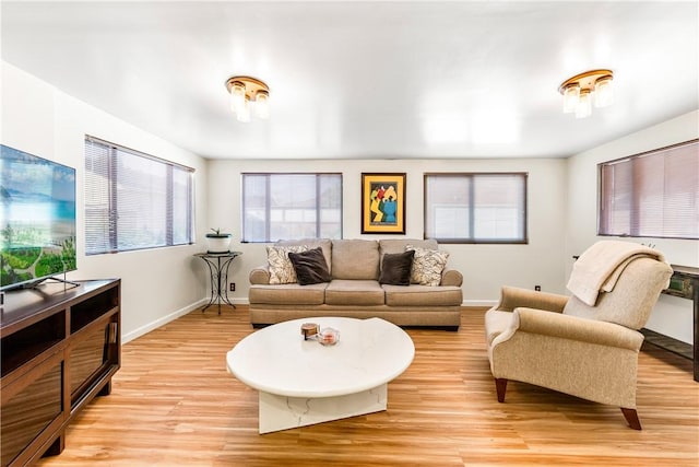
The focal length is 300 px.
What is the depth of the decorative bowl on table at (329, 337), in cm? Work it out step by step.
Endpoints: (317, 337), (339, 337)
Actual size ≈ 14.1 cm
Apparent size = 339 − 317 = 22 px
Distance = focal length × actual size ÷ apparent size = 300 × 14.1 ÷ 22 = 192.3 cm
